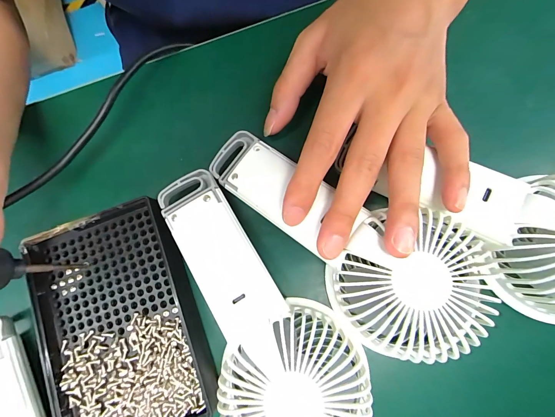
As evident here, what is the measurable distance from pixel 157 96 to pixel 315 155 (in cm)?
15.0

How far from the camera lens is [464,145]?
5.97 inches

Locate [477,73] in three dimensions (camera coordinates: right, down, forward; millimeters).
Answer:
(198, -133, 277)

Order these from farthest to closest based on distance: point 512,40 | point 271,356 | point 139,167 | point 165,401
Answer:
point 512,40, point 139,167, point 165,401, point 271,356

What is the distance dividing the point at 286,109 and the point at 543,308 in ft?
0.632

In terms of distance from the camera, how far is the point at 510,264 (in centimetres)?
17.0

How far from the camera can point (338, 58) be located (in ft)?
0.490

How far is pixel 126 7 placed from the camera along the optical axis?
0.233m

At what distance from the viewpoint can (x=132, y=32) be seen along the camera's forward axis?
1.014 ft

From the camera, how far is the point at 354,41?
0.472 ft

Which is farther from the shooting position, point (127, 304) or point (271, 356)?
point (127, 304)

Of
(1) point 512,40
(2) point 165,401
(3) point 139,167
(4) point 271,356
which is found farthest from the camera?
(1) point 512,40

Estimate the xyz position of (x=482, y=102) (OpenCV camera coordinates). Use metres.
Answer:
(0.184, -0.095, 0.252)

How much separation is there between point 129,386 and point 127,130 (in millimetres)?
177

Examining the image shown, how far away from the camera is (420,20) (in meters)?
0.157

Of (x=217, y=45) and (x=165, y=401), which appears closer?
(x=165, y=401)

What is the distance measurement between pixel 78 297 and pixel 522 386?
316mm

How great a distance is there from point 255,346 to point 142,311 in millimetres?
79

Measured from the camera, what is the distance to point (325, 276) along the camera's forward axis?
7.33 inches

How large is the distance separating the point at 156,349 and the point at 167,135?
150mm

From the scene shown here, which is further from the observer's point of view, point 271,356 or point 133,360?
point 133,360

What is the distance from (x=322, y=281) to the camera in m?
0.186

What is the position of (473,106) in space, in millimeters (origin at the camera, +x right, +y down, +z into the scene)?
(188, -97, 268)
